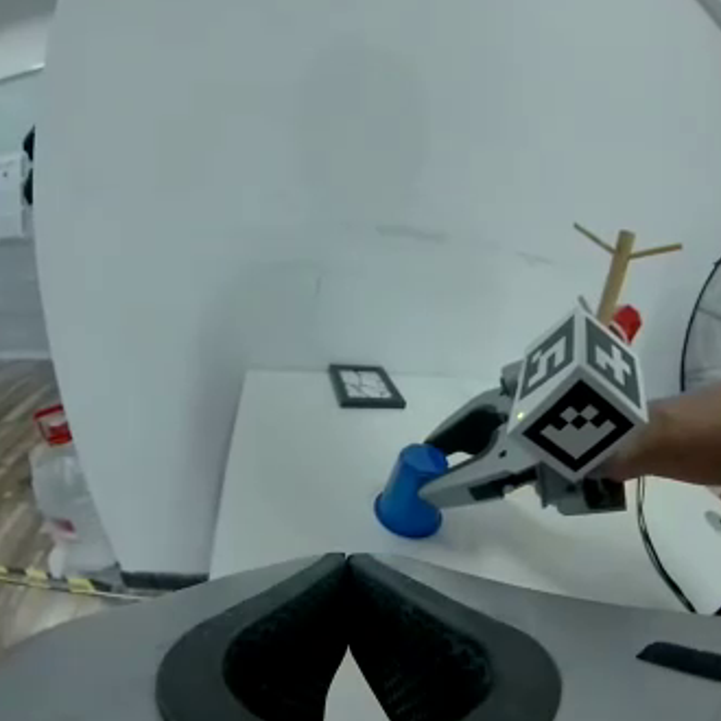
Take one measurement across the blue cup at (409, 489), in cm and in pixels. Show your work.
Actual size ≈ 9.2 cm
Endpoints: (404, 536), (415, 444)
Apparent size = √((415 − 404)² + (536 − 444)²) = 93 px
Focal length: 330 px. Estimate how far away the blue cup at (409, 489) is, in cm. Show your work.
Distance = focal length × actual size ÷ apparent size = 330 × 9.2 ÷ 93 = 32.6 cm
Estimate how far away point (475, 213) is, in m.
0.559
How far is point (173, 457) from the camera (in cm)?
69.6
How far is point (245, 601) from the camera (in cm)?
7.2
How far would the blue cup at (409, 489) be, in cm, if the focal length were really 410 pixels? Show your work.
Distance = focal length × actual size ÷ apparent size = 410 × 9.2 ÷ 93 = 40.6 cm
